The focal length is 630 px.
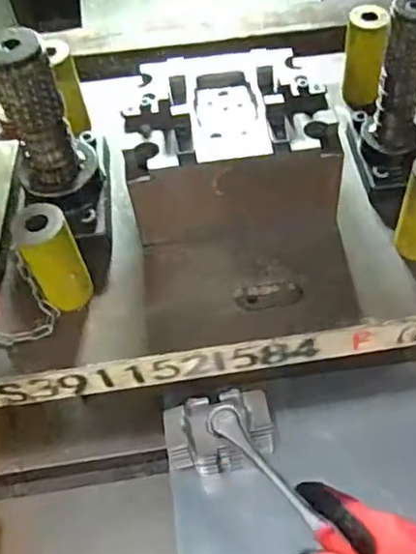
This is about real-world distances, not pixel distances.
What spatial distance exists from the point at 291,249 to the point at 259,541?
0.820 ft

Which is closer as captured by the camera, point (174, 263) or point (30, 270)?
point (30, 270)

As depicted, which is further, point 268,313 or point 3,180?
point 3,180

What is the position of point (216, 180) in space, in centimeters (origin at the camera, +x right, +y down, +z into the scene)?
(0.7, -8.0, 51.7)

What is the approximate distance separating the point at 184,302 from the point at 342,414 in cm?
20.4

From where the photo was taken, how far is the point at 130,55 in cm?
86.8

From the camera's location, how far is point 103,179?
591 mm

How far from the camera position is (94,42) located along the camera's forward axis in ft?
2.863

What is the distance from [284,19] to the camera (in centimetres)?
87.4

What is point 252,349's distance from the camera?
0.518 m

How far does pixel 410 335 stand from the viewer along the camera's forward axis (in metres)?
0.534

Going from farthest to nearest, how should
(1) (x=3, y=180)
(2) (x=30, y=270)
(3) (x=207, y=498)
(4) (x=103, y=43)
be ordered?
(4) (x=103, y=43) → (1) (x=3, y=180) → (3) (x=207, y=498) → (2) (x=30, y=270)

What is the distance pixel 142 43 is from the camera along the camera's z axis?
2.840 ft

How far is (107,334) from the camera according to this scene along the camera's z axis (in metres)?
0.528

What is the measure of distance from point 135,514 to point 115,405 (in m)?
0.104

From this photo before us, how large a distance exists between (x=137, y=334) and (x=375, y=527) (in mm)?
236

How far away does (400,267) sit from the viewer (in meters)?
0.538

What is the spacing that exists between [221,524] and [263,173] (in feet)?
0.989

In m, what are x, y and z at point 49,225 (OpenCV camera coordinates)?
(-0.119, -0.039, 0.483)

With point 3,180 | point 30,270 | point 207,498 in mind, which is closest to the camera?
point 30,270

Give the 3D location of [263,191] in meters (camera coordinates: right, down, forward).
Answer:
(0.047, -0.072, 0.521)

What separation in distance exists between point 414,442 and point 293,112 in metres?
0.324
